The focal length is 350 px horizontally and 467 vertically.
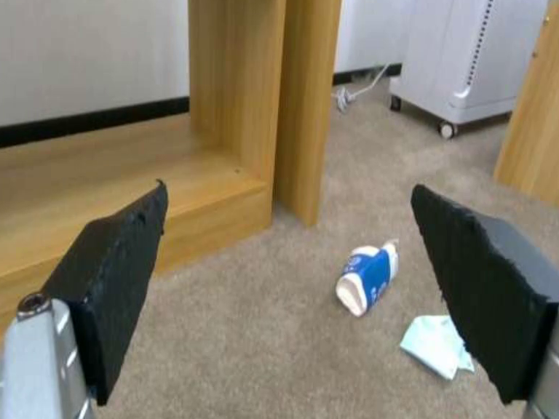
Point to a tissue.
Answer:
[439, 345]

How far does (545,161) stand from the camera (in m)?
1.016

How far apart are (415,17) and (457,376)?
111.0 cm

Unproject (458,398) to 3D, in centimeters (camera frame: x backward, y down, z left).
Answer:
(-54.6, 21.6, -27.0)

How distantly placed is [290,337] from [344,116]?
3.161 feet

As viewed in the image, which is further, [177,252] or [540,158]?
[540,158]

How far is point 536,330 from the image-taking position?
0.272 feet

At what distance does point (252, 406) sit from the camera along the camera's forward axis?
0.500m

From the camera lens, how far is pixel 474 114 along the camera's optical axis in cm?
135.5

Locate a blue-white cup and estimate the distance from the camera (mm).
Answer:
(366, 279), 637 mm

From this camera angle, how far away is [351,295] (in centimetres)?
63.9

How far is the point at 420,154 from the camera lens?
47.98 inches

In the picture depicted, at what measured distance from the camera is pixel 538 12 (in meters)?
1.332

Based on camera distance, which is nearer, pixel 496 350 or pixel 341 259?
pixel 496 350

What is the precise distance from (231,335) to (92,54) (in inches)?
33.04

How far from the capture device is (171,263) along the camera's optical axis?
67.6 centimetres

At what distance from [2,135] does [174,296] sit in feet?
2.414

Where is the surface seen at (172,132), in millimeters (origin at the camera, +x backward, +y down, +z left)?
(-914, -153, 282)

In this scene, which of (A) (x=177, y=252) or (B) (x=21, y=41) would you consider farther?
(B) (x=21, y=41)
